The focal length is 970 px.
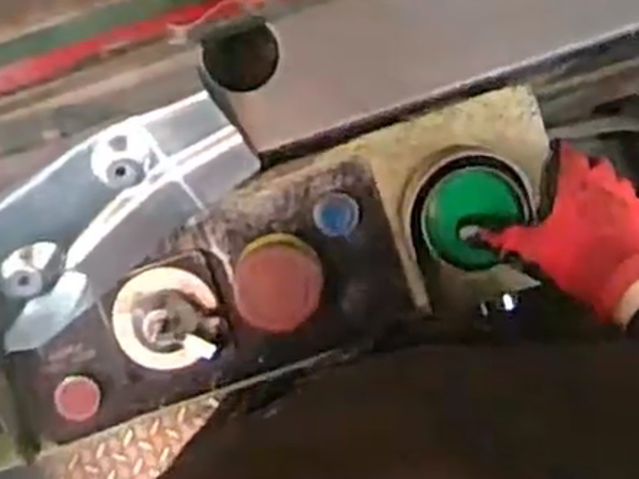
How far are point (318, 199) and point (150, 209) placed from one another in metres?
0.109

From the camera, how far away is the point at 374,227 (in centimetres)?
64.8

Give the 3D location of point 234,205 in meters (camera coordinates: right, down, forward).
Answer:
(-0.055, -0.023, 0.645)

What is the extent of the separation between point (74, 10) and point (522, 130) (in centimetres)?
29.6

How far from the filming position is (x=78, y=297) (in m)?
0.642

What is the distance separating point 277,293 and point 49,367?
165mm

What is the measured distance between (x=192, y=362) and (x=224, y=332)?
0.030 metres

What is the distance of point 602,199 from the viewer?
0.573 m

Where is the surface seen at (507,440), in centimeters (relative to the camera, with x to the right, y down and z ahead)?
(6.4, 6.7, 33.0)

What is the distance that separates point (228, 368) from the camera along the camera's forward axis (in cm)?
66.0

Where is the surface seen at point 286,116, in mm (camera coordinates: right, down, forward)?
(-21, -81, 629)

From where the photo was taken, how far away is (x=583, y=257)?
541mm

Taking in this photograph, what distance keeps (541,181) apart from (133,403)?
1.025 ft

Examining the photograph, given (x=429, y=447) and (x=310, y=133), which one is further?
(x=310, y=133)

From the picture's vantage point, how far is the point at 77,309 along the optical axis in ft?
2.115

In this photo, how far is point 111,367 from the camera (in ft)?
2.179

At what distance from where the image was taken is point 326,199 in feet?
2.086

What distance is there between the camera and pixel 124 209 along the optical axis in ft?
2.080

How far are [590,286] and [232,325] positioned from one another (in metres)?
0.241
